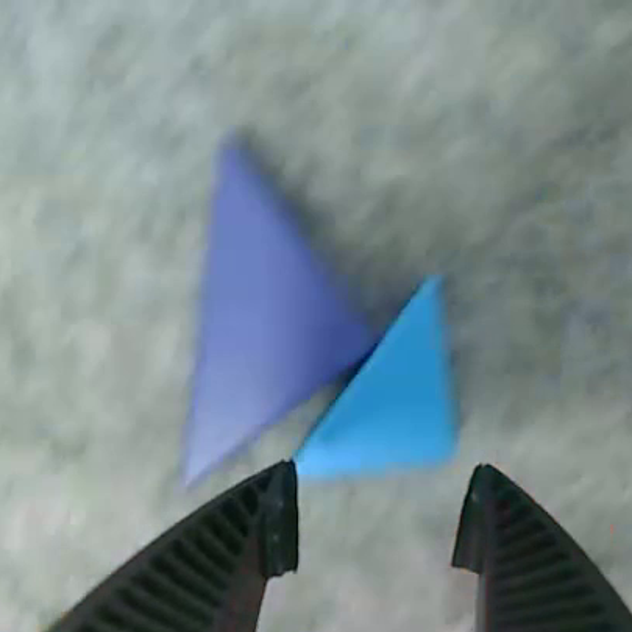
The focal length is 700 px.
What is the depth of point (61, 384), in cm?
15.0
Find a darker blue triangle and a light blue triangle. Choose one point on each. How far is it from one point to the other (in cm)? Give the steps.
Darker blue triangle: at (256, 319), depth ≈ 13.5 cm
Light blue triangle: at (390, 400), depth ≈ 13.6 cm
Offset across the image ≈ 3.0 cm
Depth offset = 13.6 − 13.5 = 0.1 cm
Straight-line distance = √(offset across the image² + depth offset²) = √(3.0² + 0.1²) = 3.0 cm
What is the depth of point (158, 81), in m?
0.139
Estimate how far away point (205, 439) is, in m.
0.141
